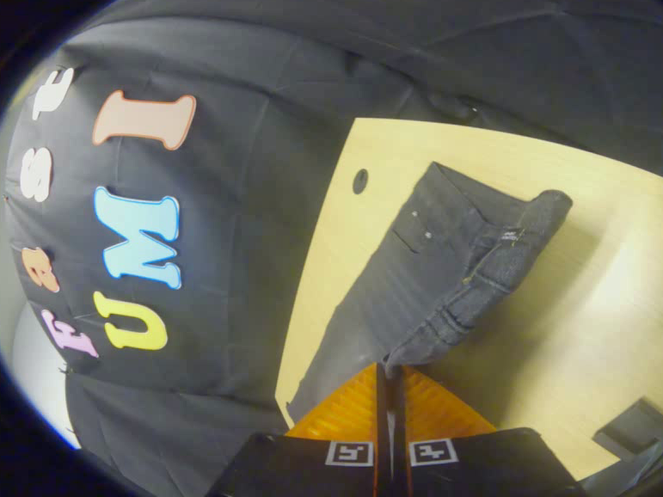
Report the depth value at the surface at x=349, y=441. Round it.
about 7 cm
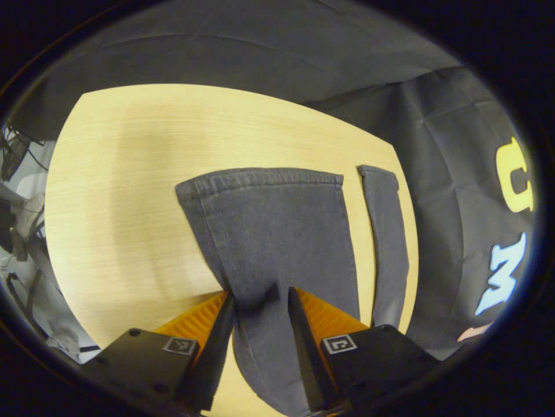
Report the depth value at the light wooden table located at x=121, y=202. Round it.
about 11 cm
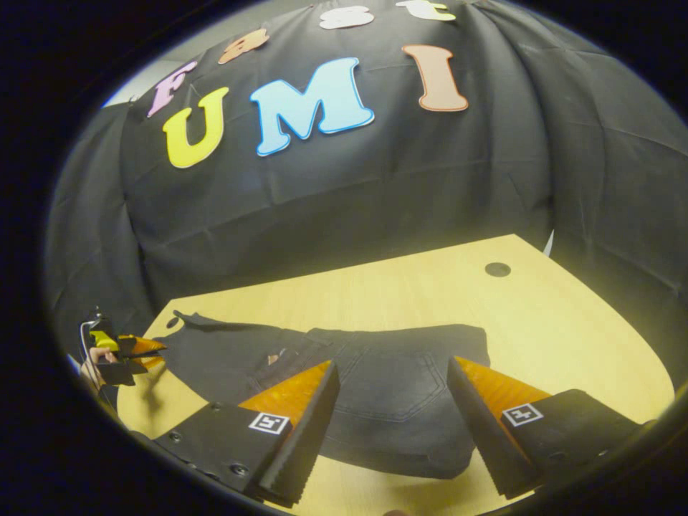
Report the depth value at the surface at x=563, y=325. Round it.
about 21 cm
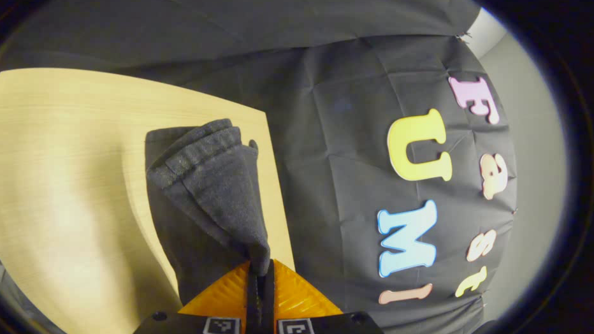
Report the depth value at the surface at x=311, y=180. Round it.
about 97 cm
